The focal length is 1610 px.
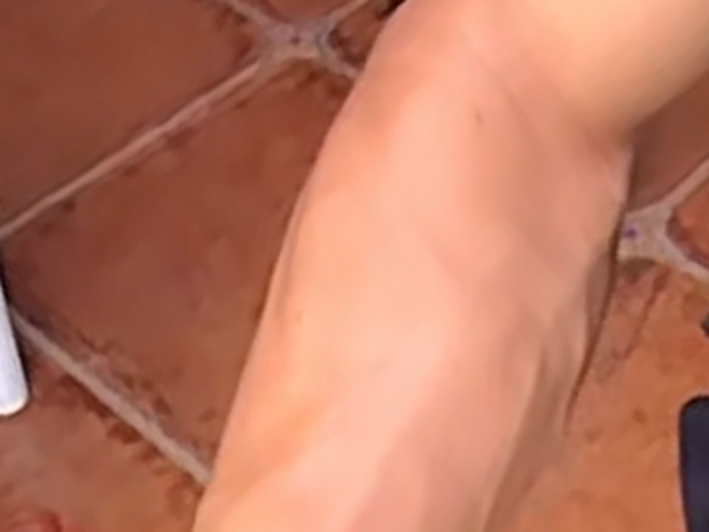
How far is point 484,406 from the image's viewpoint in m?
0.390

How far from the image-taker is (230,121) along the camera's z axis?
1724 millimetres

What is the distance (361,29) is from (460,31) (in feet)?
4.748

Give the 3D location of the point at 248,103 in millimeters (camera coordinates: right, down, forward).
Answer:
(-114, -176, 1739)

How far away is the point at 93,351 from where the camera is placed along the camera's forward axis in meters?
1.487

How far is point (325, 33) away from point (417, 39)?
1406 mm

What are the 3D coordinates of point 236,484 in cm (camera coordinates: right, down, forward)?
(-2.8, 5.1, 38.1)

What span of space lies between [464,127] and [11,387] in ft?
3.692

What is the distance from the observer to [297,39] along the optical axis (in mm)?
1801

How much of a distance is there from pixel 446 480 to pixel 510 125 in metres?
0.088

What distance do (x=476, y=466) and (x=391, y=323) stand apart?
4.0 centimetres

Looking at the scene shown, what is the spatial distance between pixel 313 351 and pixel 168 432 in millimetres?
1076

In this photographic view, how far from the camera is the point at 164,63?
1791mm

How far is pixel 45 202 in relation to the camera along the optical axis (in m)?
1.624

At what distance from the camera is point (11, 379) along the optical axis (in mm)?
1455

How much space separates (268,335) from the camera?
1.327 feet

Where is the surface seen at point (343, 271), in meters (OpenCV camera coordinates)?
(-0.003, 0.001, 0.400)

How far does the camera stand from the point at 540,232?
15.70 inches
